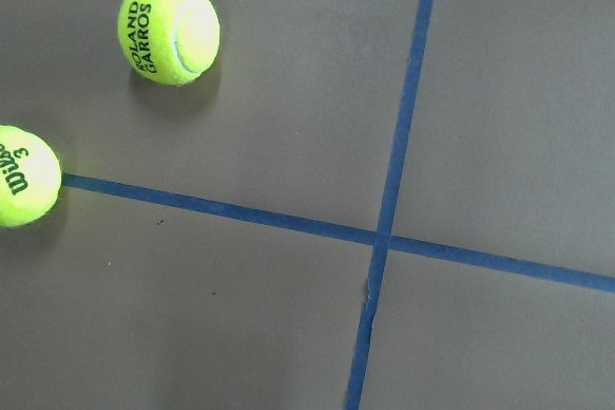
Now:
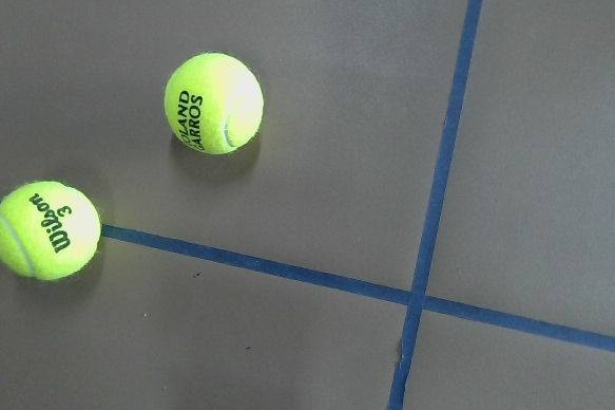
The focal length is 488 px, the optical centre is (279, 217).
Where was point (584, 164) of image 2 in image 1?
[550, 98]
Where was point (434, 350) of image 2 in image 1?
[400, 289]
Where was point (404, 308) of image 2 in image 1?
[370, 248]
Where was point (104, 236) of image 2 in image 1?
[67, 185]
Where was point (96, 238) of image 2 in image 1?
[56, 184]
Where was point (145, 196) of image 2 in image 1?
[106, 143]
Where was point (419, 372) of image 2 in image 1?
[385, 311]
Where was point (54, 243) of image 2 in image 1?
[11, 185]
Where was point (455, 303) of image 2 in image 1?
[420, 242]
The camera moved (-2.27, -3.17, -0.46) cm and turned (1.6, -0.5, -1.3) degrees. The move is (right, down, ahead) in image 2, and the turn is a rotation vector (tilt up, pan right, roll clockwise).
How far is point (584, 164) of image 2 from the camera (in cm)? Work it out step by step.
In image 1: (550, 98)
Lens distortion: small
Without the rotation = (550, 98) rotated by (-1.6, 0.5, 1.3) degrees = (556, 118)
Parallax in y = 118 - 164 = -46 px
Pixels from centre = 118 - 217 = -99 px
Depth = (focal length * move down - pixels from centre * move ahead) / parallax = (488 * (-3.17) - (-99) * (-0.46)) / (-46) = (-1546.96 - 45.54) / (-46) = -1592.5 / (-46) = 34.6 cm
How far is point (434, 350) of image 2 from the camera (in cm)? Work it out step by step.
In image 1: (400, 289)
Lens distortion: small
Without the rotation = (400, 289) rotated by (-1.6, 0.5, 1.3) degrees = (403, 306)
Parallax in y = 306 - 350 = -44 px
Pixels from centre = 306 - 217 = 89 px
Depth = (focal length * move down - pixels from centre * move ahead) / parallax = (488 * (-3.17) - 89 * (-0.46)) / (-44) = (-1546.96 - (-40.94)) / (-44) = -1506.02 / (-44) = 34.2 cm
